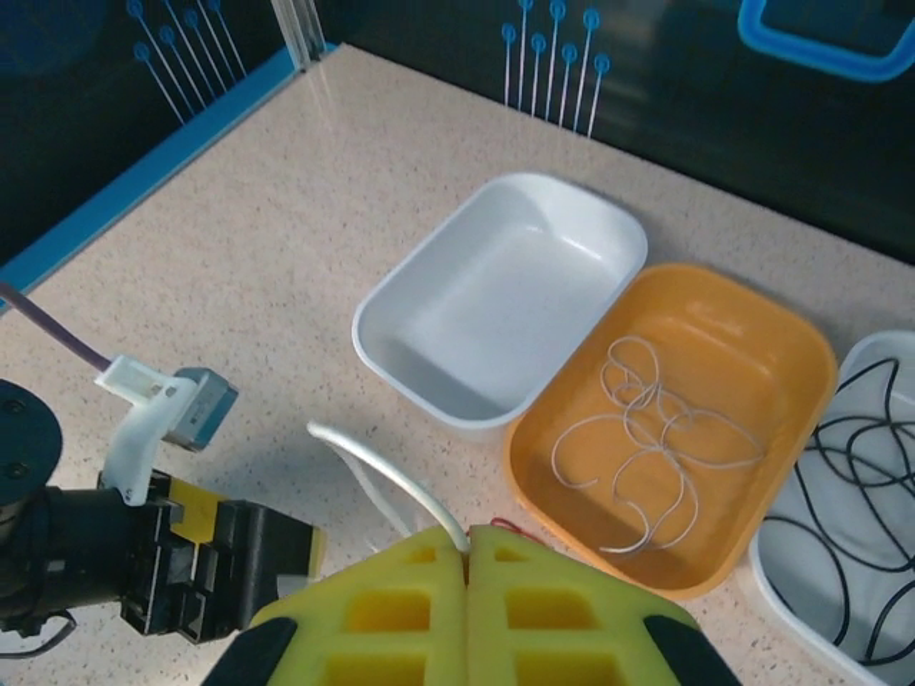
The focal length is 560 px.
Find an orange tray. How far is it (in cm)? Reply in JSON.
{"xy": [738, 356], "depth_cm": 46.7}
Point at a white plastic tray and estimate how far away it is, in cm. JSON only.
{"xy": [481, 315], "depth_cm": 51.4}
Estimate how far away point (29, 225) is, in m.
0.609
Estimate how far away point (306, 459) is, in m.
0.459
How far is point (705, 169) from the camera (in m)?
0.576
